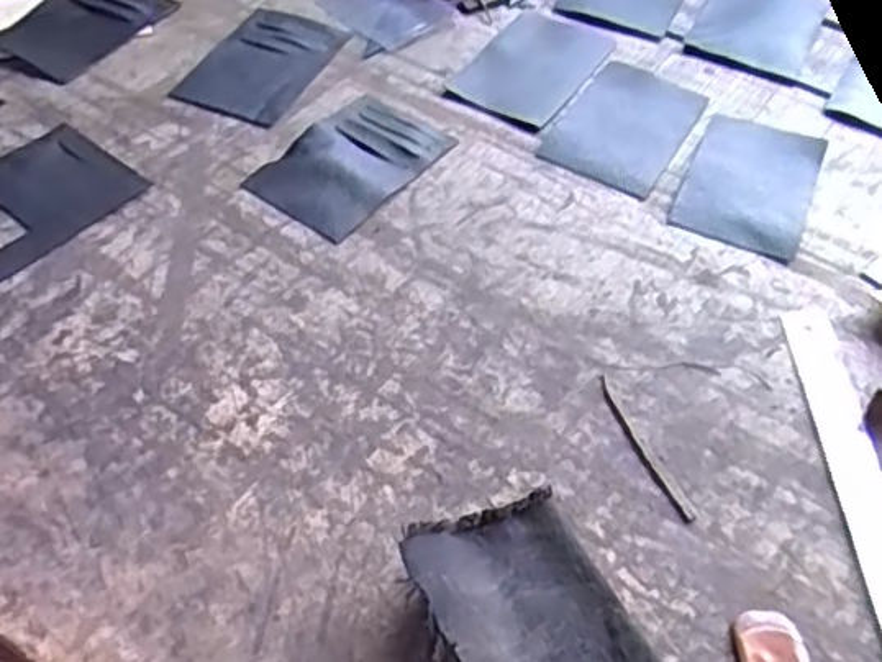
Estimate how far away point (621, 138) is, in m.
0.64
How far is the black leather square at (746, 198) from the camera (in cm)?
60.6
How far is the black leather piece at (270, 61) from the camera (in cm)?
65.5
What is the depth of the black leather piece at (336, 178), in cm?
58.6
